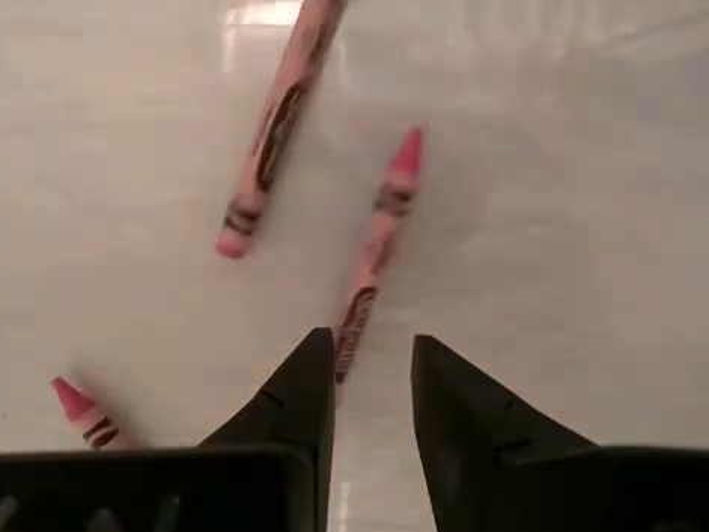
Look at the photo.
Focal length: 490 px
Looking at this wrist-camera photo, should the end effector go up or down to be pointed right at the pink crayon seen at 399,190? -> Up.
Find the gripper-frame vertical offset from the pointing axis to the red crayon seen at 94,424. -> Down: 3.7 centimetres.
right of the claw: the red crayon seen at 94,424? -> Nope.
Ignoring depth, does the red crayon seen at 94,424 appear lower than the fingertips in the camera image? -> Yep.
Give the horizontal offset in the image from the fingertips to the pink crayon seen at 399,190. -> Right: 0.8 centimetres.
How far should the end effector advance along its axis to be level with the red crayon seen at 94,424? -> ~2.3 centimetres.
